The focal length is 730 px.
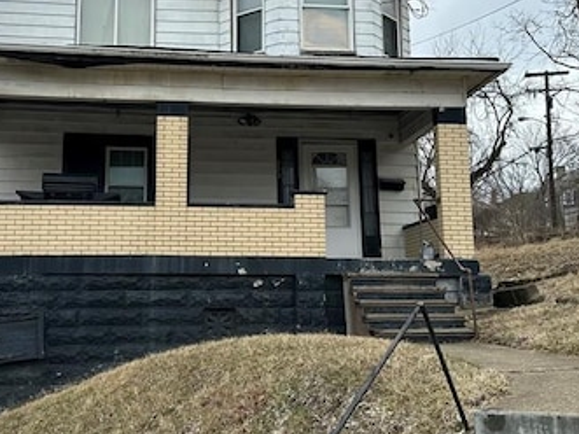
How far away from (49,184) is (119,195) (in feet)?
4.40

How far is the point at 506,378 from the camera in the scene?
5735 mm

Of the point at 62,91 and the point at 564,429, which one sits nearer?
the point at 564,429

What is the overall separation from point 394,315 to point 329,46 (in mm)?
4664

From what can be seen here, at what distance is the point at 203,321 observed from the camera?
931cm

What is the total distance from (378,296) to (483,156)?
2366 centimetres

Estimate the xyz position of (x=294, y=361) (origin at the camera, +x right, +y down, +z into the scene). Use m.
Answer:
(0.03, 1.19, 6.19)

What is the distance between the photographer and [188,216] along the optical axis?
9.48m

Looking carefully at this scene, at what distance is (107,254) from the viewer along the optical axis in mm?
9151

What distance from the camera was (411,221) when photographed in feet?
41.3

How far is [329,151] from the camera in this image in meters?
12.3

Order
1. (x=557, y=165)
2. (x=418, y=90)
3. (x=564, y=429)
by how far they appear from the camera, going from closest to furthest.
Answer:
(x=564, y=429)
(x=418, y=90)
(x=557, y=165)

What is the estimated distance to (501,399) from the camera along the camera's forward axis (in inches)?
198

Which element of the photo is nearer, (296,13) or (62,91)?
(62,91)

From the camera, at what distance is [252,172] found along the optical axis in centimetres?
1203

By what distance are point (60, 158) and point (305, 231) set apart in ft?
14.2

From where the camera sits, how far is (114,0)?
458 inches

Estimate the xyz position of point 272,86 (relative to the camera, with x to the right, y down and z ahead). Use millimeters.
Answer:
(-245, -1793, 9963)

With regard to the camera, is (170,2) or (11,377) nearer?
(11,377)

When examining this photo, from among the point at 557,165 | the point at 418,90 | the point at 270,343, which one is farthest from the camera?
the point at 557,165

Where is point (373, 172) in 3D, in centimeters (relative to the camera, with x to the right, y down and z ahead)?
(138, -75, 1224)

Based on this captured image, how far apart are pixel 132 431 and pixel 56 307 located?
3258 millimetres

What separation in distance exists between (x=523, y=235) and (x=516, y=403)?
690 inches
